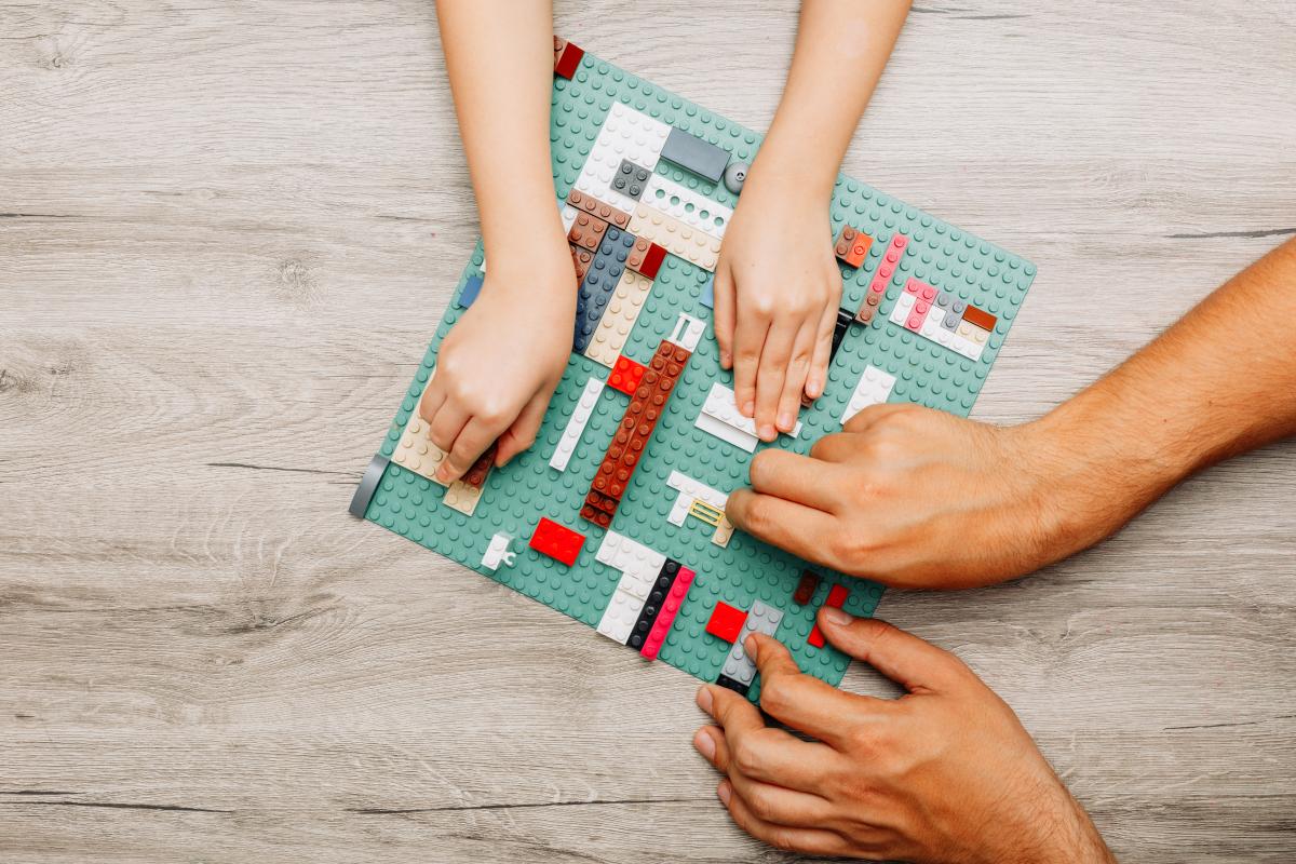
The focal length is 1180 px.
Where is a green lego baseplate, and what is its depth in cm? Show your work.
Position in the image: (688, 395)
Opposite edges: (501, 582), (927, 214)
Span in the image = sqrt((927 - 501)^2 + (582 - 214)^2) = 563 px
True span ≈ 27.5 cm
Depth = focal length * true span / span in the image = 1180 * 27.5 / 563 = 57.6 cm
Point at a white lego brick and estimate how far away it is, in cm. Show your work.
Position in the image: (732, 416)
Opposite edges: (706, 400), (795, 436)
Span in the image = sqrt((795 - 706)^2 + (436 - 400)^2) = 96 px
True span ≈ 4.7 cm
Depth = focal length * true span / span in the image = 1180 * 4.7 / 96 = 57.8 cm
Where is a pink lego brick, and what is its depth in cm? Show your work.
Position in the image: (667, 612)
Opposite edges: (647, 657), (688, 569)
Span in the image = sqrt((688 - 647)^2 + (657 - 569)^2) = 97 px
True span ≈ 4.7 cm
Depth = focal length * true span / span in the image = 1180 * 4.7 / 97 = 57.2 cm
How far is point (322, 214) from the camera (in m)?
0.579
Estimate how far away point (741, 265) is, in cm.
56.0
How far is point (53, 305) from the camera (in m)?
0.580
